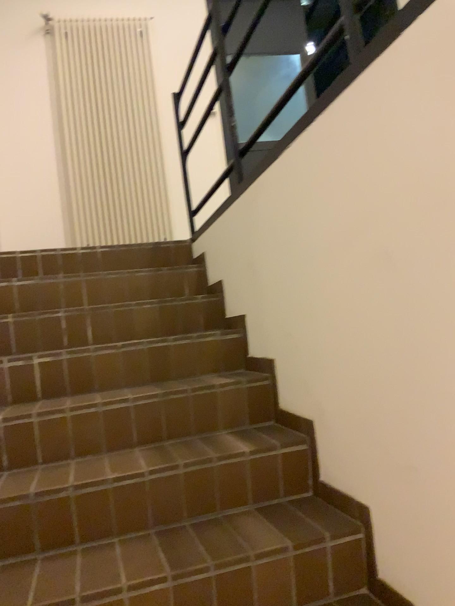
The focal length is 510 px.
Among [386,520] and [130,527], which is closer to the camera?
[386,520]

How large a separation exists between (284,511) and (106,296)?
142cm

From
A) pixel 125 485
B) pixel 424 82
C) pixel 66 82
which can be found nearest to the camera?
pixel 424 82

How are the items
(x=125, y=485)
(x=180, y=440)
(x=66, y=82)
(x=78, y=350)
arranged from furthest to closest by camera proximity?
1. (x=66, y=82)
2. (x=78, y=350)
3. (x=180, y=440)
4. (x=125, y=485)

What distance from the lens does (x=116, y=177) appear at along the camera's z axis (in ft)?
13.3

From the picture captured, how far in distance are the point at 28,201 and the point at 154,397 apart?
278cm

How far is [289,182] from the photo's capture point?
64.8 inches

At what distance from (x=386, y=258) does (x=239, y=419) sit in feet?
3.12

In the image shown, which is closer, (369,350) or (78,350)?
(369,350)

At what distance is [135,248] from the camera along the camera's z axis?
2.91m

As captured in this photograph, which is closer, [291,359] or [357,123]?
[357,123]

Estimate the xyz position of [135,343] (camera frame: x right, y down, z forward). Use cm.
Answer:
(-38, 19, 209)

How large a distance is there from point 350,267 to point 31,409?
1.14 metres

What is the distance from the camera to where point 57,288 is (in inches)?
99.3

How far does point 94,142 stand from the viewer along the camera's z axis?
13.3 feet

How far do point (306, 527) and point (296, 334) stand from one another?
604 mm

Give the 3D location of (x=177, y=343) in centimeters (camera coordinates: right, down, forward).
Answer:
(-20, 19, 209)

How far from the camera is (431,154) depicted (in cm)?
98

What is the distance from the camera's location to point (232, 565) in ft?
4.09

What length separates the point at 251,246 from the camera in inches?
81.4

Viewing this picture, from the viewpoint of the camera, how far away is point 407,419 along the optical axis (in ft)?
3.73

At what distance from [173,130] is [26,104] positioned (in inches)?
46.6

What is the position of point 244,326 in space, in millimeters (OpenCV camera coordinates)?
(76, 130, 2172)
